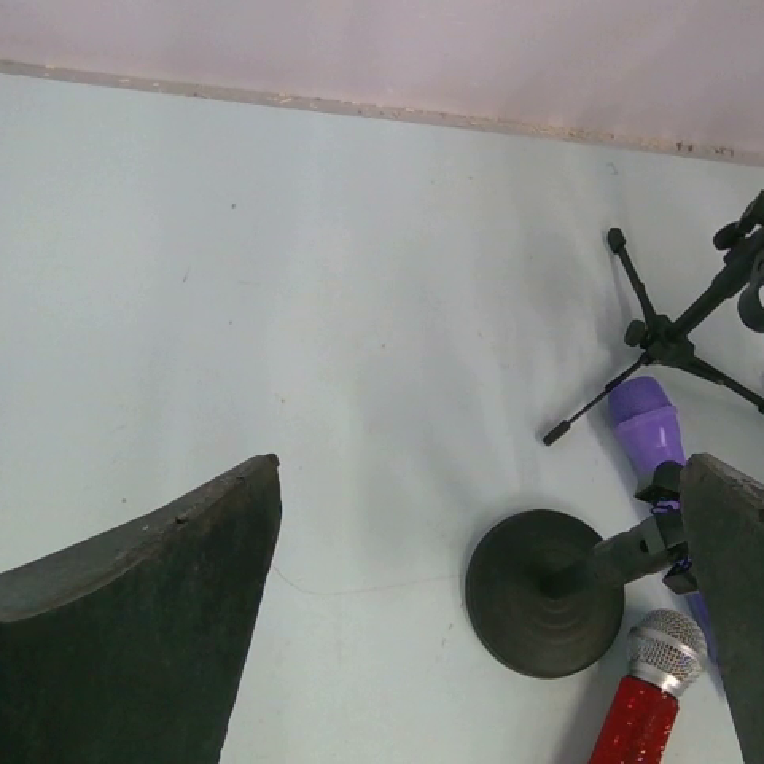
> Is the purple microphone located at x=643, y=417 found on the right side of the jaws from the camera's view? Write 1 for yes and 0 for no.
1
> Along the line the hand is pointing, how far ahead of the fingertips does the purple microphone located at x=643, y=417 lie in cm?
about 21.7 centimetres
